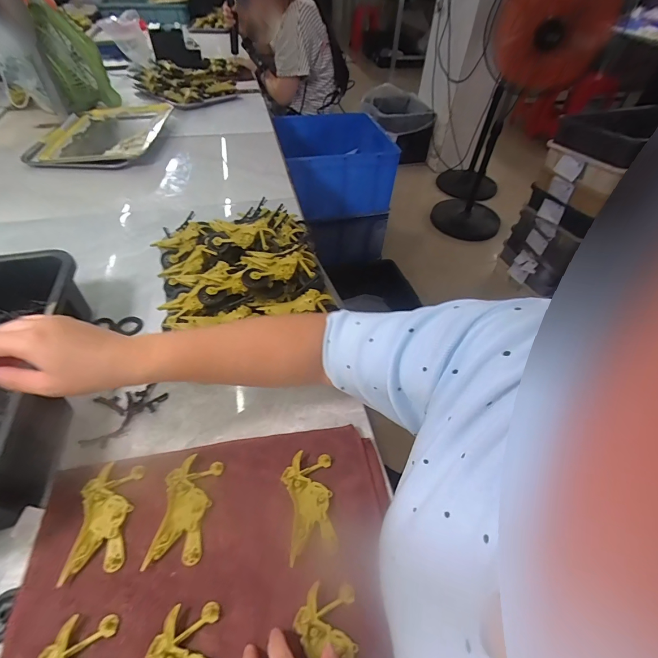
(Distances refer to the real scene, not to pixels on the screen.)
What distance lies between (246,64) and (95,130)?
0.81 metres

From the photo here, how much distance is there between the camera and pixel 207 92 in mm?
1250

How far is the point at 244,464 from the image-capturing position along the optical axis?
0.40 metres

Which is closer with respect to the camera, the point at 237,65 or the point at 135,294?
the point at 135,294

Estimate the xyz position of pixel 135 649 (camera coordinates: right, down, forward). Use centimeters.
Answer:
(-16.4, 27.2, 29.9)

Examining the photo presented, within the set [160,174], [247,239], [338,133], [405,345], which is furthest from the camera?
[338,133]

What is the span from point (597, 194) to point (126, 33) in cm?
200.5

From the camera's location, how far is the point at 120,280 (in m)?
0.62

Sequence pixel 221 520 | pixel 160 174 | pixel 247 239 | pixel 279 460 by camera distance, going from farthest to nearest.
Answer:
pixel 160 174 > pixel 247 239 > pixel 279 460 > pixel 221 520

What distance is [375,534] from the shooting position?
1.178ft

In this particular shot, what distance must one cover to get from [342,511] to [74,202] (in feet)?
2.90

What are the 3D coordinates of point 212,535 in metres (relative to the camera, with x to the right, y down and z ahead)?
(-0.118, 0.209, 0.356)

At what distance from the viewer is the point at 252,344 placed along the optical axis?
0.38m

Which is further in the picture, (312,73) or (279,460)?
(312,73)

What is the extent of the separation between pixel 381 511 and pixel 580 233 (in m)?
1.48

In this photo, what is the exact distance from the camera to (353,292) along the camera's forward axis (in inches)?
67.30

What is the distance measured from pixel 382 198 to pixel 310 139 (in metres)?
0.46

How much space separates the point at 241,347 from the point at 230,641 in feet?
0.85

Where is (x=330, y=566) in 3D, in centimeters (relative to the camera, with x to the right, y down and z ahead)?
(0.1, 23.0, 34.2)

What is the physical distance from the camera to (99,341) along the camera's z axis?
316 millimetres

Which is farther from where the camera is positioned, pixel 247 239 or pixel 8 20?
pixel 8 20

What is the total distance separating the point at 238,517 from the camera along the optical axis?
1.207 feet

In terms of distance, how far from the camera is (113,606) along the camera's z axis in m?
0.32
